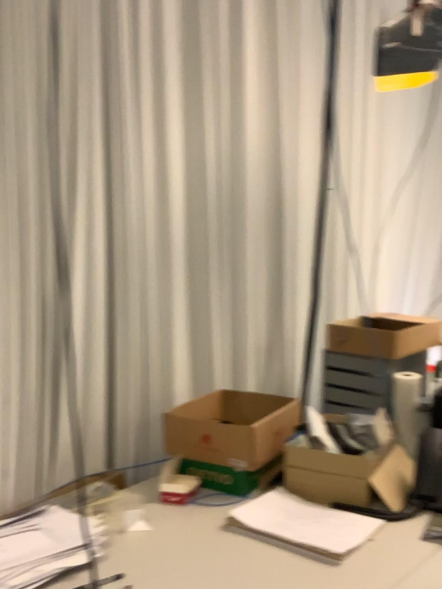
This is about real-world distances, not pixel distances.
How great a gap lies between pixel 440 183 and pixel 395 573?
9.55 feet

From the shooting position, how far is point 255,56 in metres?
2.44

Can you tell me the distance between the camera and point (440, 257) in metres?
4.00

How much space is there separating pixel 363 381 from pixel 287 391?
46cm

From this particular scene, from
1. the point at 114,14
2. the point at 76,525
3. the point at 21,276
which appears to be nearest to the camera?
the point at 76,525

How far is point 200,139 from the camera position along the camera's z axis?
2.25m

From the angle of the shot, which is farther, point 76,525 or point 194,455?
point 194,455

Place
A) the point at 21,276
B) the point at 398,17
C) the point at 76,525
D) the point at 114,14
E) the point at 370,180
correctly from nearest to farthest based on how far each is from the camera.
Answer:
the point at 76,525 → the point at 21,276 → the point at 114,14 → the point at 398,17 → the point at 370,180

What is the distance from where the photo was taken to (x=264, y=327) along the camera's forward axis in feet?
8.39

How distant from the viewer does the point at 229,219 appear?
2410 mm

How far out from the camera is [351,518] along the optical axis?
5.28 ft

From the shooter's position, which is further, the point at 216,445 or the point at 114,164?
the point at 114,164

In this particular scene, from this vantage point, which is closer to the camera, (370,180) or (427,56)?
(427,56)

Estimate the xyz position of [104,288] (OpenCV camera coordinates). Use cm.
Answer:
(-34, -1, 202)

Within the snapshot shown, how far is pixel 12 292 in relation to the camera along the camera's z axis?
5.78ft

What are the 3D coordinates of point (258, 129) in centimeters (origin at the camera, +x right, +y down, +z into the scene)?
(13, -59, 247)

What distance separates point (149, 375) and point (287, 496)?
0.64m

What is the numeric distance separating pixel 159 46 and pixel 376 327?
114cm

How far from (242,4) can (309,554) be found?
70.7 inches

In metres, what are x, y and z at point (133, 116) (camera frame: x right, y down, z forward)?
(-0.25, -0.51, 2.04)

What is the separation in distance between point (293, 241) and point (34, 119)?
1.21 m

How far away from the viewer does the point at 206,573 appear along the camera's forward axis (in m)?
1.39

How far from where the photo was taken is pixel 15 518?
1608 millimetres
